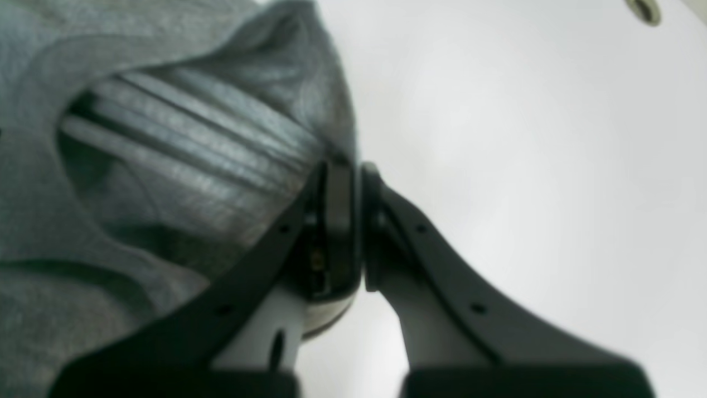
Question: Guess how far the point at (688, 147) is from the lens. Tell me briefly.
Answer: Maybe 30.5 centimetres.

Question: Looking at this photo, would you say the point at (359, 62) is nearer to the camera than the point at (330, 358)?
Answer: nope

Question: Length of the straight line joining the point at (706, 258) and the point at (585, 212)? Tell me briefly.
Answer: 14.2 centimetres or so.

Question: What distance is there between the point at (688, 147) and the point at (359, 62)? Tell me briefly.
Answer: 34.6 centimetres

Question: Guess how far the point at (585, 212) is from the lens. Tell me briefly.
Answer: Approximately 26.5 centimetres.

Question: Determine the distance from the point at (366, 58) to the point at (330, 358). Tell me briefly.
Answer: Looks like 22.9 centimetres.

